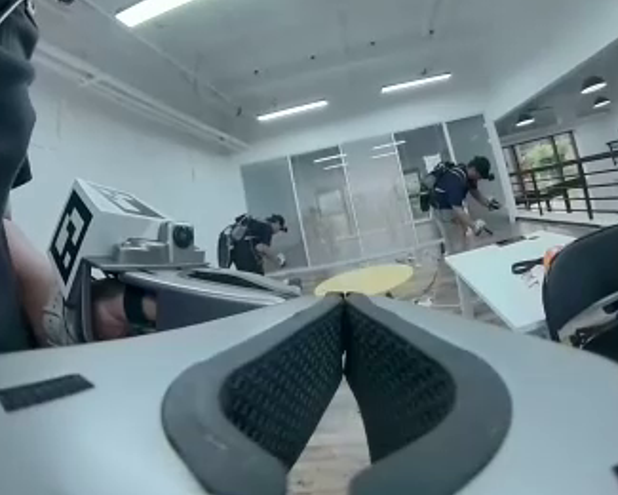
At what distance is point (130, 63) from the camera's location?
115.11 inches

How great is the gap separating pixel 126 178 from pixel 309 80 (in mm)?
3474

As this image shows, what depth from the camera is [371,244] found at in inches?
216.53

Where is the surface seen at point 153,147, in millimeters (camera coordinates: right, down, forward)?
(-2209, -1259, 3612)

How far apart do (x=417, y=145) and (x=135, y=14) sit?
494.3 cm

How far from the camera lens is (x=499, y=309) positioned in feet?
2.631

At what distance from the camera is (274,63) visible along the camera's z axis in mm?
3965

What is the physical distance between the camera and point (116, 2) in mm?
2050

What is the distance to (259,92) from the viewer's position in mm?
4771

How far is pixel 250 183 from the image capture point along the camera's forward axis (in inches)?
223.99

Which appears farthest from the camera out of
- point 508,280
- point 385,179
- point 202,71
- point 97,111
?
point 385,179

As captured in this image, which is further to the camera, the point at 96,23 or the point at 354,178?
the point at 354,178

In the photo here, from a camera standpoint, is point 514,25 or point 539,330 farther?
point 514,25

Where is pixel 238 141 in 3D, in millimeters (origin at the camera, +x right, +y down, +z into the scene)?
(-1343, -1882, 4996)

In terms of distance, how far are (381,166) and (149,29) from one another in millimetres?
4439

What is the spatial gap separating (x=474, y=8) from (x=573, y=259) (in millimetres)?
4458

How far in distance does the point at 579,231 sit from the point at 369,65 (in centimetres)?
431.0

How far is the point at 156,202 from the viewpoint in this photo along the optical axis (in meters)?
3.643

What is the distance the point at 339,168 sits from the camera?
17.560 feet

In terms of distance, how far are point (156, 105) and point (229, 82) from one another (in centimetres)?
194.0

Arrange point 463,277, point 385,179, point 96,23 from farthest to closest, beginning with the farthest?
point 385,179 > point 96,23 > point 463,277

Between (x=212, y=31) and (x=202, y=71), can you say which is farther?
(x=202, y=71)

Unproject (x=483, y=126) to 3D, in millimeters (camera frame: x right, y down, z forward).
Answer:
(3490, -2221, 4669)
